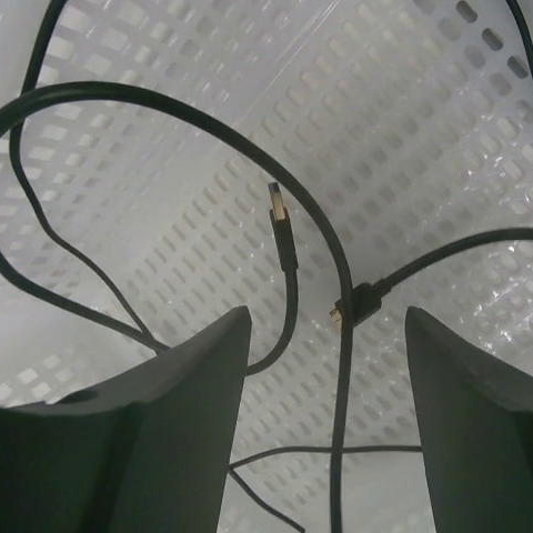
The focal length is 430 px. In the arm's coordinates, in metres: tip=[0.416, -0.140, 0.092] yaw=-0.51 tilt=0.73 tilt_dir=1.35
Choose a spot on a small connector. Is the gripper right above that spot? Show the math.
Small connector: pixel (368, 294)
Where the gripper would land: (361, 282)
Offset right in the picture ≈ 0.003 m
Offset up in the picture ≈ -0.006 m
Picture right, in the arm's axes = (cos(yaw), sin(yaw)) = (cos(-0.51), sin(-0.51)) = (0.873, -0.488)
Picture up, in the arm's axes = (-sin(yaw), cos(yaw)) = (0.488, 0.873)
Move = offset right * picture right + offset up * picture up = 0.003 * (0.873, -0.488) + (-0.006) * (0.488, 0.873) = (0.000, -0.007) m
Goal = tip + move = (0.416, -0.140) + (0.000, -0.007) = (0.416, -0.147) m
Length of the move = sqrt(0.000^2 + (-0.007)^2) = 0.007 m
Lined up (within 0.02 m)? 0.007 < 0.02, so yes
